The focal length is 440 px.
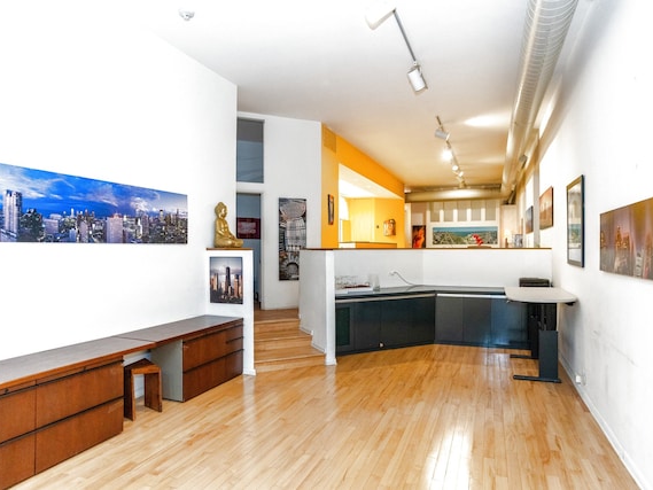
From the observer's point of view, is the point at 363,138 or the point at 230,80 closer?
the point at 230,80

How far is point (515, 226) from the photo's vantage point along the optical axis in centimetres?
1473

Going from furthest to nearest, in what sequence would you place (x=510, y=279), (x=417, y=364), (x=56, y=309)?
1. (x=510, y=279)
2. (x=417, y=364)
3. (x=56, y=309)

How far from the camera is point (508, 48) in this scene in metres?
4.89

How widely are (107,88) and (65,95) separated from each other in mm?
453

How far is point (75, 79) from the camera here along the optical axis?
12.4 feet

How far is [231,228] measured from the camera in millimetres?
5898

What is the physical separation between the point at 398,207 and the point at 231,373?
10583 mm

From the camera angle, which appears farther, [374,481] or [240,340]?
[240,340]

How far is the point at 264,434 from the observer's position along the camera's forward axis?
3552 mm

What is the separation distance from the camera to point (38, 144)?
348 centimetres

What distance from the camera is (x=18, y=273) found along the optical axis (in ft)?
11.0

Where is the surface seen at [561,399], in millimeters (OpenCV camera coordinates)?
(2295, 1511, 4291)

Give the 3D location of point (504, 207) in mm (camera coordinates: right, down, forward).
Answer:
(6097, -1296, 15101)

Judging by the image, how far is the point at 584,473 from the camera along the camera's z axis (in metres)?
2.86

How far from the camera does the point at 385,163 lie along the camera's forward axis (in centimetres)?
1156

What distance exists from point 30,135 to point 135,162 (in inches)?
41.8

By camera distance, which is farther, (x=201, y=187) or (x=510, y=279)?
(x=510, y=279)

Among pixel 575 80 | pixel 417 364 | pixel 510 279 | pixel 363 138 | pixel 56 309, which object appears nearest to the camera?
pixel 56 309

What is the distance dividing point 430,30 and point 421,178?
31.5 feet

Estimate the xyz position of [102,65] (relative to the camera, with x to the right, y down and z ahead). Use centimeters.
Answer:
(-202, -162, 403)

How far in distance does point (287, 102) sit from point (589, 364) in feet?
17.1

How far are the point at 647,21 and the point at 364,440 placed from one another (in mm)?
3388
